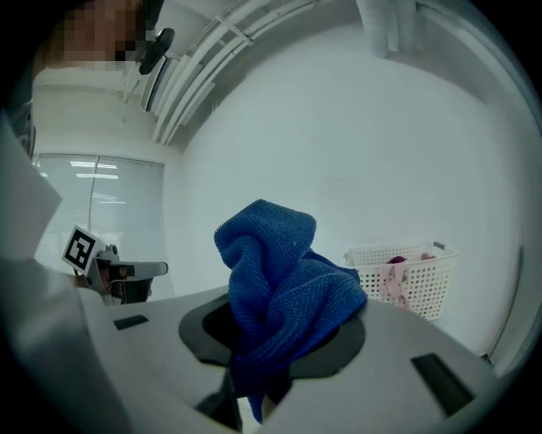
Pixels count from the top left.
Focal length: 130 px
The spot at column 168, row 259 nearer to the lens than the spot at column 360, row 212? no
How far from the camera would you say the spot at column 197, row 227 is? No need to be exact. ~134 centimetres
I'd like to know the distance between the spot at column 177, row 218 and the spot at column 197, row 227. No need to be exact. ~68 centimetres
Depth estimate for the spot at column 240, row 195, please. No need to be exact. ~90 centimetres
dist the spot at column 360, row 212 to the spot at column 294, row 113? No need to be exact. ~66 centimetres
Work out how far the spot at column 168, row 259 is from the spot at column 240, row 195. No need to be exact. ~163 centimetres
How much farther into the scene does the spot at column 177, row 218 lie than the spot at column 294, row 113? No need to be exact. ~105 centimetres
